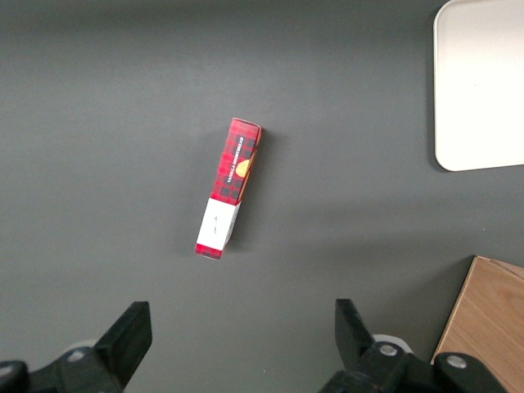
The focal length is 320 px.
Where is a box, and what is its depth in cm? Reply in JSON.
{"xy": [235, 163], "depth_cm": 47.1}
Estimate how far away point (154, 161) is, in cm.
56.0
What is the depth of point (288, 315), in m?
0.604
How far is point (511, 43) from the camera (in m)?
0.495
